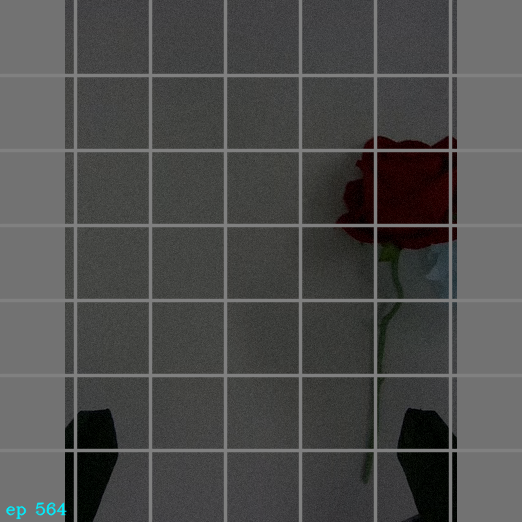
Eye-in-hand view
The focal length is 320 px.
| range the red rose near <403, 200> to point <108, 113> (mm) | 201 |
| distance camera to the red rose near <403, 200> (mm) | 200 |
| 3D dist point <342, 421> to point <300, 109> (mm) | 272 |
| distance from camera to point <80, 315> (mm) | 233 |
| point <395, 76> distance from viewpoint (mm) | 242 |
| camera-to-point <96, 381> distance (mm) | 245 |
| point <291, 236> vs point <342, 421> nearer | point <291, 236> |
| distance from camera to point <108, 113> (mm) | 212 |
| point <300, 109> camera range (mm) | 234 |
